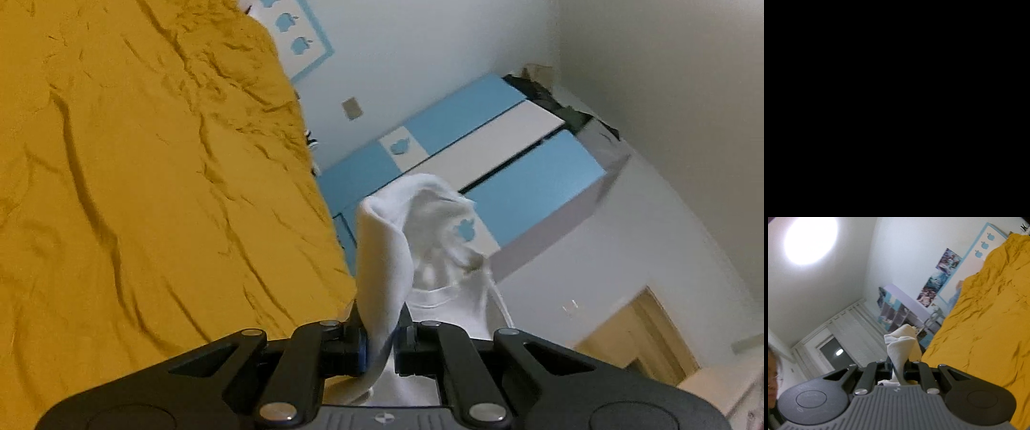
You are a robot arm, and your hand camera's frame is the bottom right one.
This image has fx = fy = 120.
- farther one between the wrinkled mustard-yellow blanket at pixel 988,323 and point 959,329: point 959,329
- depth at point 958,261: 1.4 metres
- farther from lens, point 805,363 or point 826,272: point 805,363
- range to point 813,348: 2.6 metres
